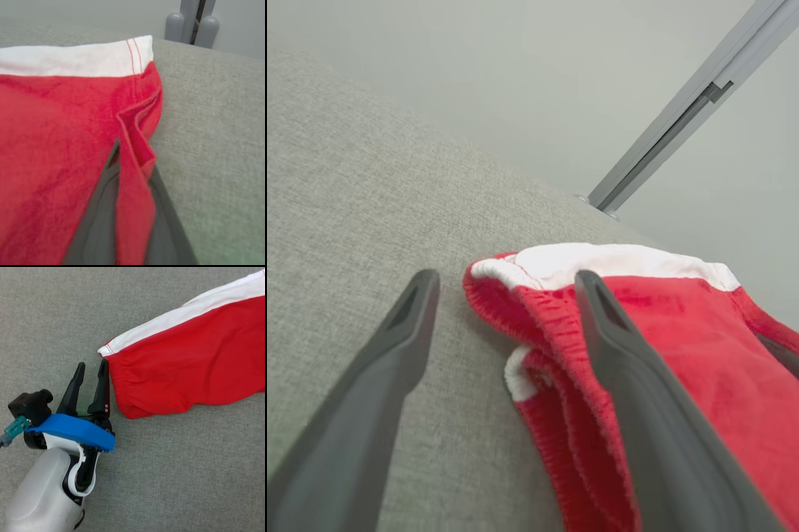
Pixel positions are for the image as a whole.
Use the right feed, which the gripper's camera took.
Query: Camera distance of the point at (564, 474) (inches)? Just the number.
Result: 5.1
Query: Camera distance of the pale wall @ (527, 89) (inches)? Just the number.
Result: 20.7
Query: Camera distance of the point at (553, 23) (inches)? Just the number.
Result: 18.4
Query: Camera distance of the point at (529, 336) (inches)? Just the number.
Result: 5.6
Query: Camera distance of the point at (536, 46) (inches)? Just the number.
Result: 19.1
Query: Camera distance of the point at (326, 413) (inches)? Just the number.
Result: 2.5
